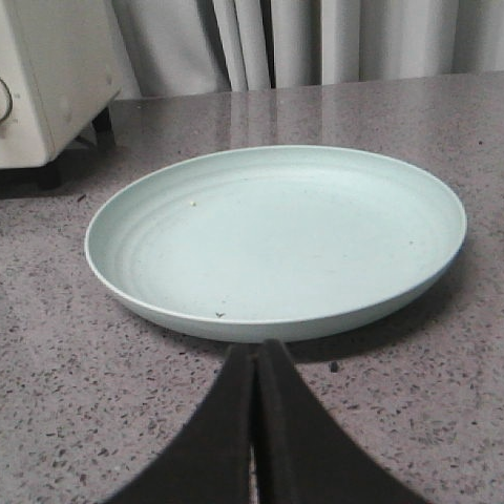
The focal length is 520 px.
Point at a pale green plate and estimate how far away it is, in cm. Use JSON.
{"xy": [289, 242], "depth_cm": 29.9}
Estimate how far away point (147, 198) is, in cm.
33.3
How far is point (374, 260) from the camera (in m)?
0.28
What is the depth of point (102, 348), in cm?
23.5
